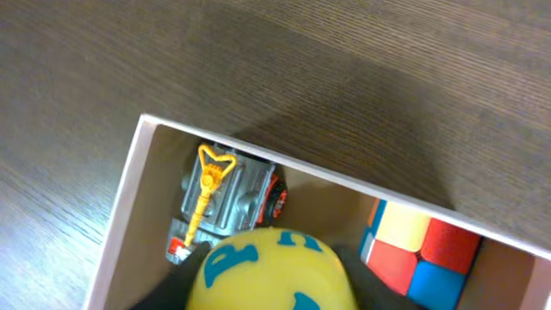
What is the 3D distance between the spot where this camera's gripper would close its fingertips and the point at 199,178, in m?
0.085

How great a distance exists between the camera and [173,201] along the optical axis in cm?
17.9

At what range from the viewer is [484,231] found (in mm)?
108

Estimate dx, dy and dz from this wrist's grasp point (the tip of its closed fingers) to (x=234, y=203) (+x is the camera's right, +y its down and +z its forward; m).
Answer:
(-0.023, -0.005, 0.071)

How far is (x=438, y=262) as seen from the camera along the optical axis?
147mm

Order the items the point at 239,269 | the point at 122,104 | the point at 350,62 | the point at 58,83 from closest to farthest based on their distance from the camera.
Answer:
1. the point at 239,269
2. the point at 350,62
3. the point at 122,104
4. the point at 58,83

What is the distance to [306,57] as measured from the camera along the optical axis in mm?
228

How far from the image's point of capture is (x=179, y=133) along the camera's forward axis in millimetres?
162

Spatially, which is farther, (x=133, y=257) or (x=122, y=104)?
(x=122, y=104)

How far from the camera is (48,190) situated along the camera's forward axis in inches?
11.51

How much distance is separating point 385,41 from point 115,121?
25.5 centimetres

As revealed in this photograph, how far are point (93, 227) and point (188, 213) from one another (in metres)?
0.172

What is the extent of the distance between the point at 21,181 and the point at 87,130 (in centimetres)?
10.3

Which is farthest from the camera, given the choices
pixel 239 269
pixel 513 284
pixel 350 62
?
pixel 350 62

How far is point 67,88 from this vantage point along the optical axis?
293mm

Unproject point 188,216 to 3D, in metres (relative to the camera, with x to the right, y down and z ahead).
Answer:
(-0.051, 0.038, 0.168)

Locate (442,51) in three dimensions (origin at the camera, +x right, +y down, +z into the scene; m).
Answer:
(0.124, -0.075, 0.203)

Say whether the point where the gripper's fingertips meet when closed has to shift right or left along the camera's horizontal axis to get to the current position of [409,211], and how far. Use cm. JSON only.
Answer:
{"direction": "right", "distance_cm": 7.5}

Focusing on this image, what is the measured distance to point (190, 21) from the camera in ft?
0.847

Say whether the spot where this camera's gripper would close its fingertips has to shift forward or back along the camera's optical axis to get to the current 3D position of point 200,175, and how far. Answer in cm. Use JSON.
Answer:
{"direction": "forward", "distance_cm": 7.0}

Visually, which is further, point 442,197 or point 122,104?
point 122,104

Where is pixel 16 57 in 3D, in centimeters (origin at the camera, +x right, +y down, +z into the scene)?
(-29.1, -11.0, 31.4)

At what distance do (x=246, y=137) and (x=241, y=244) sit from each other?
166mm

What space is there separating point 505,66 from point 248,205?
0.200 metres

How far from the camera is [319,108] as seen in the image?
8.80 inches

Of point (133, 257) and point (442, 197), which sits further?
point (442, 197)

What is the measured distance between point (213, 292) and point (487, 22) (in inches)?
9.67
